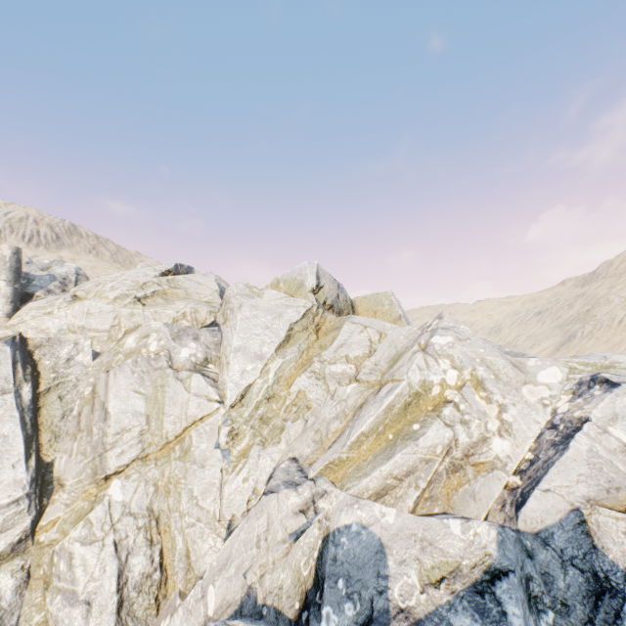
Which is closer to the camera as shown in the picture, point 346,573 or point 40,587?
point 346,573

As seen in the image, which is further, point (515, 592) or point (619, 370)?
point (619, 370)

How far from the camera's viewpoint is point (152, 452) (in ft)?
45.9

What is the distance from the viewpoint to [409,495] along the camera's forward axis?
821cm

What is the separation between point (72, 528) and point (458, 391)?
54.5 ft

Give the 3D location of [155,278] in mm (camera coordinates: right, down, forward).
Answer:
(-11931, -2623, 23641)

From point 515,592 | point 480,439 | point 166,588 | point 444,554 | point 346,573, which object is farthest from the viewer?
point 166,588

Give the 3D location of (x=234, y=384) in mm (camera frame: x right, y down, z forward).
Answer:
(-3667, 3348, 14578)

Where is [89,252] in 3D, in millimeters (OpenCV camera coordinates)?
(-55429, -14919, 77625)

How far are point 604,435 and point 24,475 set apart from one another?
72.5 ft

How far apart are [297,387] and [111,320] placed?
13.2 m

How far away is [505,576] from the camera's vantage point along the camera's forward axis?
17.7 ft

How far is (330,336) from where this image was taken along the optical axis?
17.3m

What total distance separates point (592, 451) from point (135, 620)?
15090mm

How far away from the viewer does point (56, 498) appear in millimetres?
14453

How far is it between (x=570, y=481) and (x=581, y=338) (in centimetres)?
8063

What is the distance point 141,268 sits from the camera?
28.1 m

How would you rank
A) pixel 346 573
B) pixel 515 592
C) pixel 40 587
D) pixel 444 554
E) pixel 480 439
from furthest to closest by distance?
pixel 40 587 > pixel 480 439 > pixel 346 573 > pixel 444 554 > pixel 515 592

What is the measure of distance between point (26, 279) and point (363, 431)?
82.5ft

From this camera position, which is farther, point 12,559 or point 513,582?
point 12,559

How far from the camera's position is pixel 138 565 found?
38.0 ft

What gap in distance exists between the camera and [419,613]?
5547mm

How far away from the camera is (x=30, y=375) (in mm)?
17266
